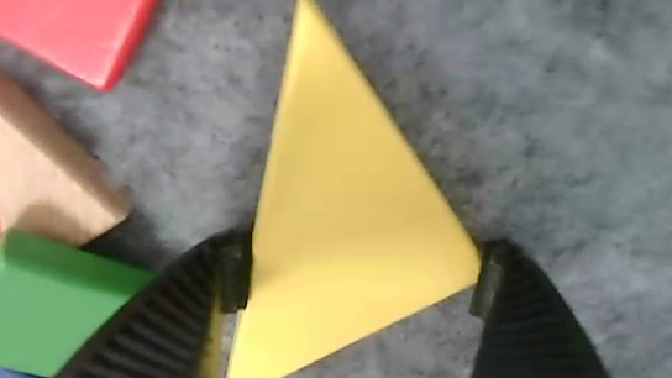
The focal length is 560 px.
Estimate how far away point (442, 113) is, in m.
0.101
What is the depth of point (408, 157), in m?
0.102
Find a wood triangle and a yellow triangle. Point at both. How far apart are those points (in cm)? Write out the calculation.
Wood triangle: pixel (54, 195), depth: about 11.0 cm
Yellow triangle: pixel (362, 245), depth: about 11.1 cm
Gap in the image plane: about 6.1 cm
Depth gap = 11.1 - 11.0 = 0.1 cm
Distance = sqrt(gap in the image plane^2 + depth gap^2) = sqrt(6.1^2 + 0.1^2) = 6.1 cm
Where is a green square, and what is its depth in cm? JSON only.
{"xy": [41, 295], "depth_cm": 11.0}
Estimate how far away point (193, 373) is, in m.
0.086
